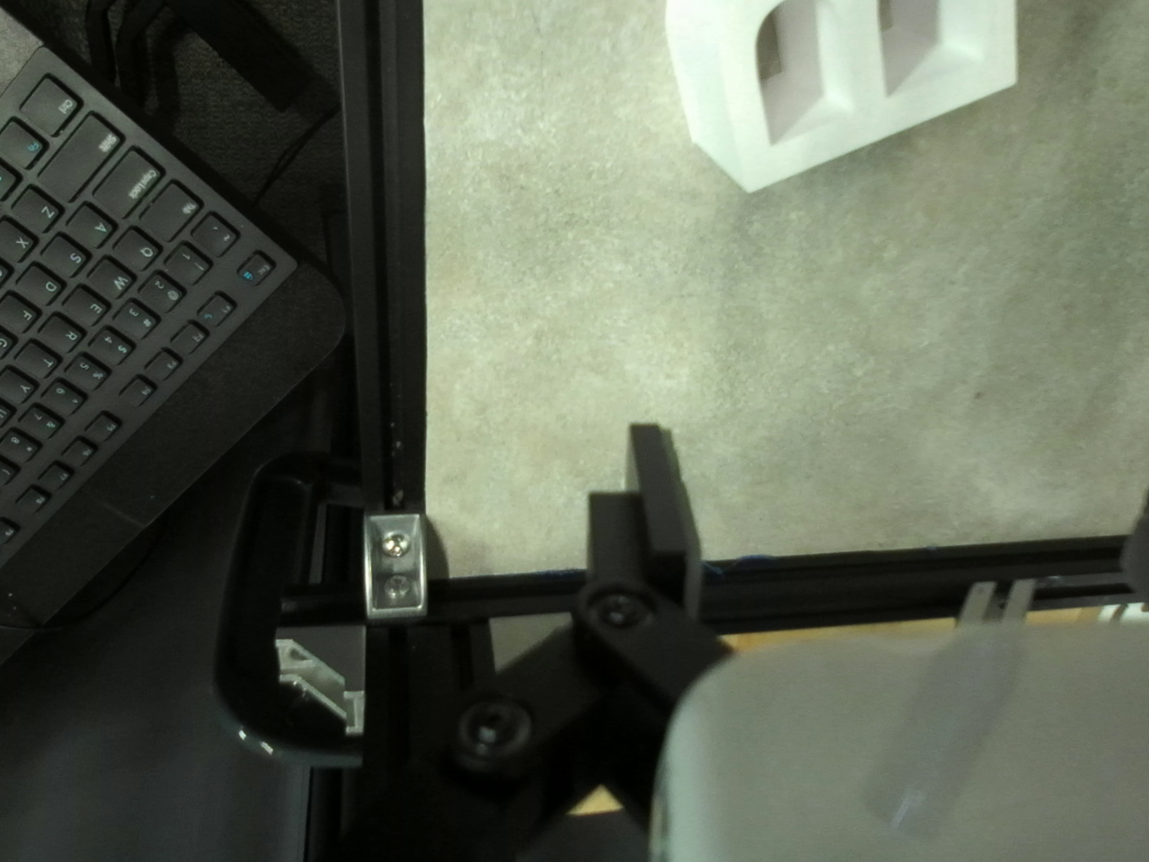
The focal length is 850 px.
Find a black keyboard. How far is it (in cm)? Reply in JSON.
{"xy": [70, 274], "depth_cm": 37.7}
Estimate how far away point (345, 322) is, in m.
0.424
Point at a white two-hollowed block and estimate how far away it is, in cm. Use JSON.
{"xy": [810, 82], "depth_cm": 19.7}
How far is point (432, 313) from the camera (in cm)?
24.1
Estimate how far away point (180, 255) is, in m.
0.380
